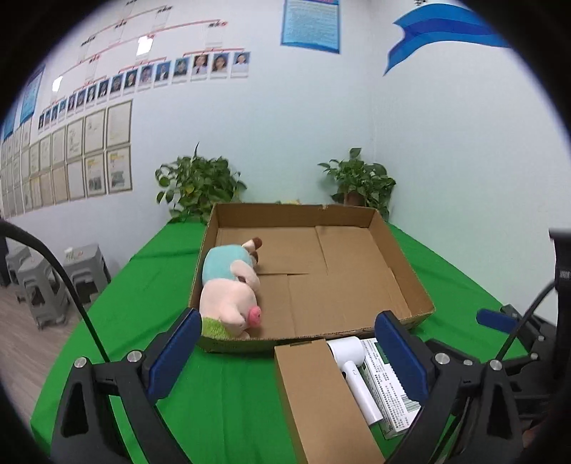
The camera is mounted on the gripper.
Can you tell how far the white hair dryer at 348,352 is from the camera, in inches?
The depth of the white hair dryer at 348,352 is 11.0 in.
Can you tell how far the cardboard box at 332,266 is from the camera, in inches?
The depth of the cardboard box at 332,266 is 19.1 in.
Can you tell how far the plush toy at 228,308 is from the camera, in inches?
The depth of the plush toy at 228,308 is 11.2 in.
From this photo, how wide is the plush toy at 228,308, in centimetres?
From the image, the width of the plush toy at 228,308 is estimated at 8.9 cm.
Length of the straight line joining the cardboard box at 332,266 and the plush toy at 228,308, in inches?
Between the cardboard box at 332,266 and the plush toy at 228,308, the distance is 10.8 in.
